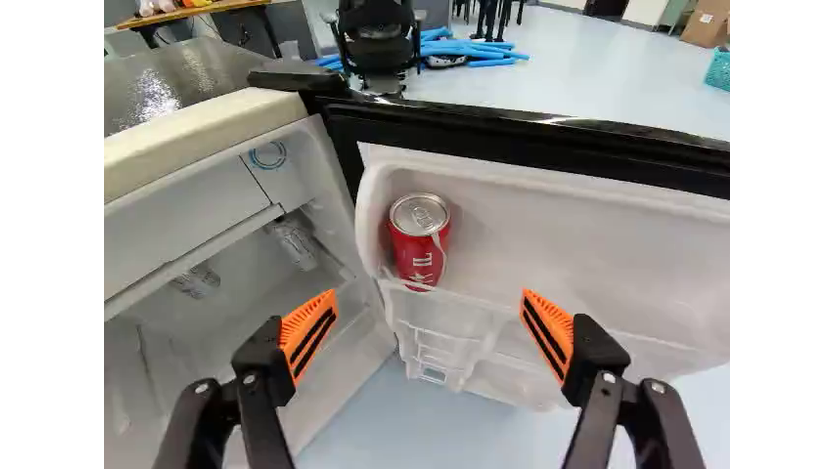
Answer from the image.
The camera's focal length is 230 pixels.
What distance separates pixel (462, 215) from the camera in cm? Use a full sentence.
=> Relative to the camera, pixel (462, 215) sits at a depth of 23.2 cm.
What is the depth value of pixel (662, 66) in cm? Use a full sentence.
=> The estimated depth of pixel (662, 66) from the camera is 282.3 cm.
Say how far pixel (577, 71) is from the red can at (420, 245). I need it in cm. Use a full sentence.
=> The direct distance between pixel (577, 71) and the red can at (420, 245) works out to 351.5 cm.
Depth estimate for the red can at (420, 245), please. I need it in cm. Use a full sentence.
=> The red can at (420, 245) lies at roughly 20.2 cm from the camera.
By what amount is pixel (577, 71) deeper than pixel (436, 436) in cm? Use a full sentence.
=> From the camera, pixel (577, 71) is more distant than pixel (436, 436) by 194.1 cm.
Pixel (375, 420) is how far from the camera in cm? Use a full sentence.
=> In camera coordinates, pixel (375, 420) has a depth of 67.6 cm.
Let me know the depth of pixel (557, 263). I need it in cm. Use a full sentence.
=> The image puts pixel (557, 263) at a depth of 24.2 cm.
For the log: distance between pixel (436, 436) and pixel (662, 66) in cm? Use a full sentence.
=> The estimated distance from pixel (662, 66) to pixel (436, 436) is 458.7 cm.
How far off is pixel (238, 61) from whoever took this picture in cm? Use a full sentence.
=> Looking through the camera, pixel (238, 61) is about 26.4 cm away.
